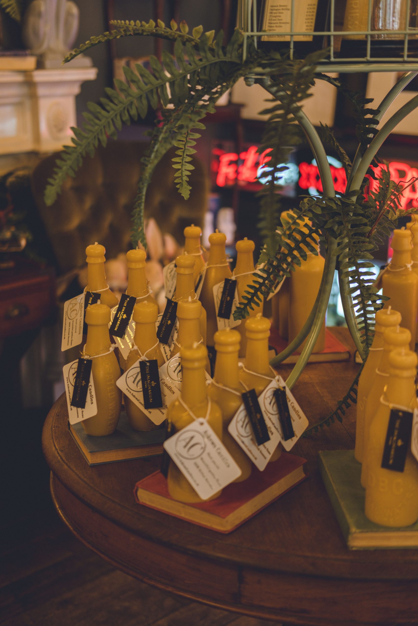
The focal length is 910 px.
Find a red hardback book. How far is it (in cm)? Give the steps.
Location: (230, 496)
Edge pixels: (138, 502), (305, 477)
Apparent size = sqrt((305 - 138)^2 + (502 - 477)^2) = 169 px
Physical size ≈ 19.4 cm
Depth = focal length * physical size / apparent size = 910 * 19.4 / 169 = 104.5 cm
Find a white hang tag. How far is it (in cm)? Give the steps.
Location: (202, 458)
Edge pixels: (181, 429), (223, 487)
Apparent size = sqrt((223 - 181)^2 + (487 - 429)^2) = 72 px
Physical size ≈ 7.9 cm
Depth = focal length * physical size / apparent size = 910 * 7.9 / 72 = 99.8 cm
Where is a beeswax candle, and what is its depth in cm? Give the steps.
Location: (185, 418)
Edge pixels: (183, 501), (198, 345)
Apparent size = sqrt((198 - 183)^2 + (501 - 345)^2) = 157 px
Physical size ≈ 17.3 cm
Depth = focal length * physical size / apparent size = 910 * 17.3 / 157 = 100.3 cm
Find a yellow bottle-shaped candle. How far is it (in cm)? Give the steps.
Location: (380, 382)
Edge pixels: (361, 484), (397, 326)
Apparent size = sqrt((397 - 361)^2 + (484 - 326)^2) = 162 px
Physical size ≈ 18.2 cm
Depth = focal length * physical size / apparent size = 910 * 18.2 / 162 = 102.2 cm
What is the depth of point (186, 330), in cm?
111.6
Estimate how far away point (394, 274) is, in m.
1.363
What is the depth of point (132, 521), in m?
1.035
